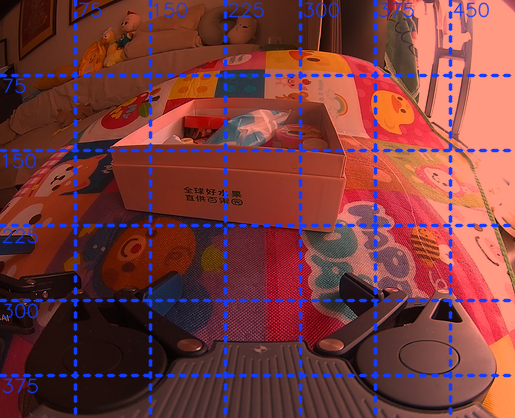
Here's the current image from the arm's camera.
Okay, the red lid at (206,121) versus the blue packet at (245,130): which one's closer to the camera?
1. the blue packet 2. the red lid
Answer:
1
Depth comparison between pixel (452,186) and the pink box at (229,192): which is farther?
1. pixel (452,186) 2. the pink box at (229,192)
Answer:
1
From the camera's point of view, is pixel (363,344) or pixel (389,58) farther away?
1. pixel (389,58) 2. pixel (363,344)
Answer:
1
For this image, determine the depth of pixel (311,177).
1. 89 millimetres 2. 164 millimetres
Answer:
2
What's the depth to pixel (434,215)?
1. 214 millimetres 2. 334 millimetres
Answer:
1
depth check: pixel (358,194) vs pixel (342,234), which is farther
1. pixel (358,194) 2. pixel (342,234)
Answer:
1
